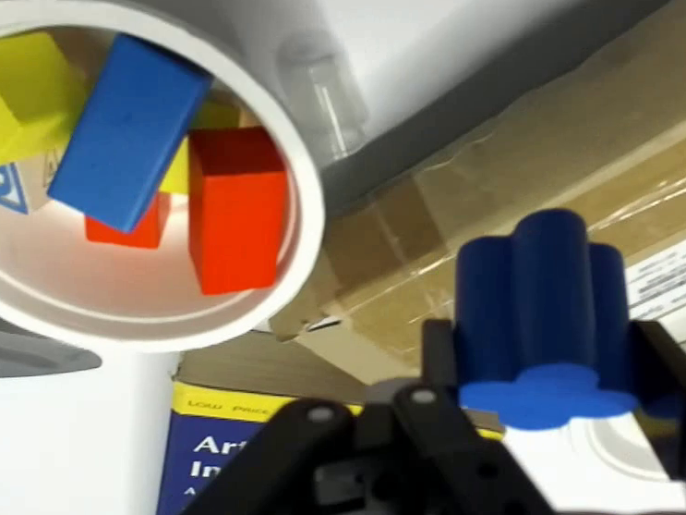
the red block at column 238, row 165 grasp width (m)	0.04
max dimension of the red block at column 238, row 165 (m)	0.07
the blue block at column 148, row 95 tip-to-tip length (m)	0.06
the red block at column 238, row 165 z distance from camera (m)	0.24
depth to the blue block at column 148, row 95 (m)	0.22
